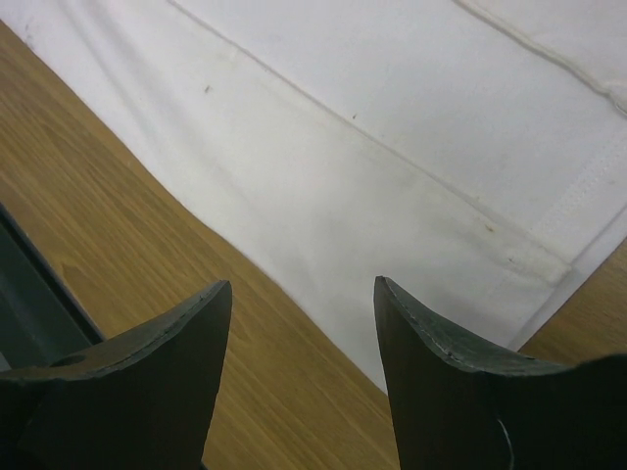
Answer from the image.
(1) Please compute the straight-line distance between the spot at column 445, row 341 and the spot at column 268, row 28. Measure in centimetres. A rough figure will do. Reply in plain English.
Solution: Measured point to point, the spot at column 445, row 341 and the spot at column 268, row 28 are 20 cm apart.
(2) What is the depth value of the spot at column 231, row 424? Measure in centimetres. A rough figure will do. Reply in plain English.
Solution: From the lens, the spot at column 231, row 424 is about 27 cm away.
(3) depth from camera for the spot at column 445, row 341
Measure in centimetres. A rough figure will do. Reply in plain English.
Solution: The distance between the lens and the spot at column 445, row 341 is 9 cm.
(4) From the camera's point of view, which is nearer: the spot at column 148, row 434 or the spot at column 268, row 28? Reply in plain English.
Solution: When the spot at column 148, row 434 and the spot at column 268, row 28 are compared by distance to the camera, the closer is the spot at column 148, row 434.
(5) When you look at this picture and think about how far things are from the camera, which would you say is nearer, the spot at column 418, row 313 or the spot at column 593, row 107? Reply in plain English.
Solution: Looking at the spot at column 418, row 313 and the spot at column 593, row 107, the camera sits closer to the spot at column 418, row 313.
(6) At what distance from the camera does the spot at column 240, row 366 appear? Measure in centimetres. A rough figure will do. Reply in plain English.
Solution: The estimated depth of the spot at column 240, row 366 from the camera is 26 cm.
